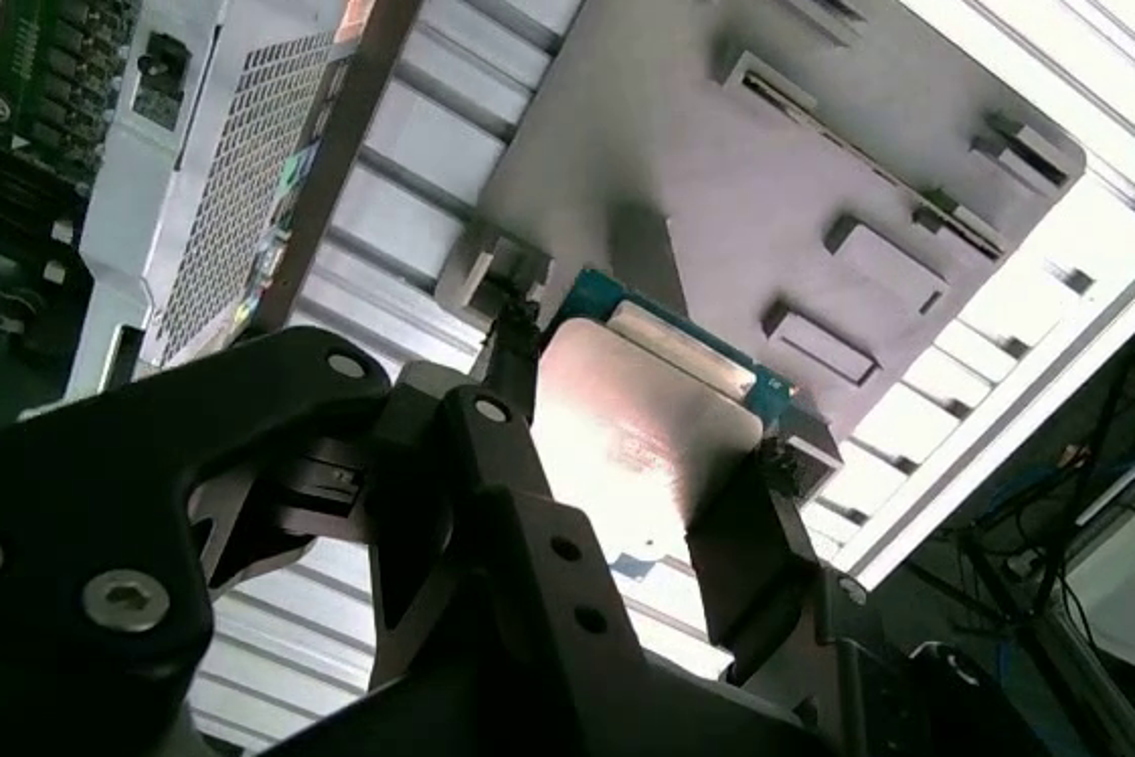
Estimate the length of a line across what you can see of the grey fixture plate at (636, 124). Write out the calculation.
True span ≈ 21.5 cm
Opposite edges: (553, 67), (972, 292)
Apparent span = √((972 - 553)² + (292 - 67)²) = 476 px
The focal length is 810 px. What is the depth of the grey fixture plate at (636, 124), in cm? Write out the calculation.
Depth = focal length · true span / apparent span = 810 · 21.5 / 476 = 36.6 cm
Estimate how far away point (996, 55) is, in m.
0.33
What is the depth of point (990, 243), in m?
0.34
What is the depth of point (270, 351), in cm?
10.0
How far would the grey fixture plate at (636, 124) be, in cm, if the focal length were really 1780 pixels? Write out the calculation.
Depth = focal length · true span / apparent span = 1780 · 21.5 / 476 = 80.4 cm
